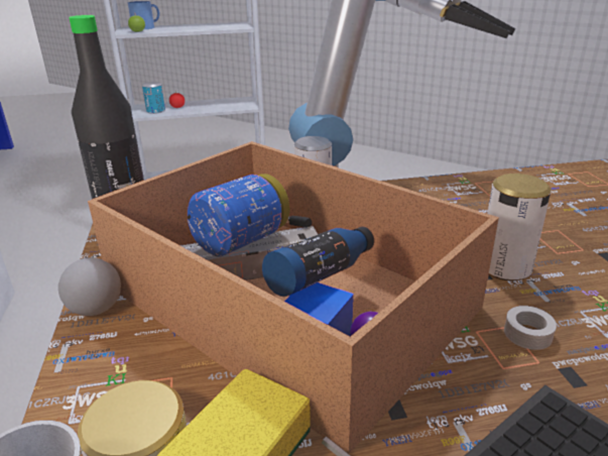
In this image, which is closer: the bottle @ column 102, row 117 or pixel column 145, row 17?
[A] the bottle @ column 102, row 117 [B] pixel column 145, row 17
[A]
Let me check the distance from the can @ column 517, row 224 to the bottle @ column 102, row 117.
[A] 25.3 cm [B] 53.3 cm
[B]
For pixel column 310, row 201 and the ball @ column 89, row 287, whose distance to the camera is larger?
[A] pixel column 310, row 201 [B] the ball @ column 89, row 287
[A]
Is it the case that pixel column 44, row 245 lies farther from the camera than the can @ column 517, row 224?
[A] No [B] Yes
[B]
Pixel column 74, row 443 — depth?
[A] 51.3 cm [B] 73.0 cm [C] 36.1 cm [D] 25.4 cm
[C]
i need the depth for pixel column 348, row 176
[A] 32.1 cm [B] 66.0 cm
[B]
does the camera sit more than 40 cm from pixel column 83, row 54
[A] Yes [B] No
[A]
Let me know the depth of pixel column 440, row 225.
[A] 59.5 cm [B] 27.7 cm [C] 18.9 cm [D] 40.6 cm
[A]
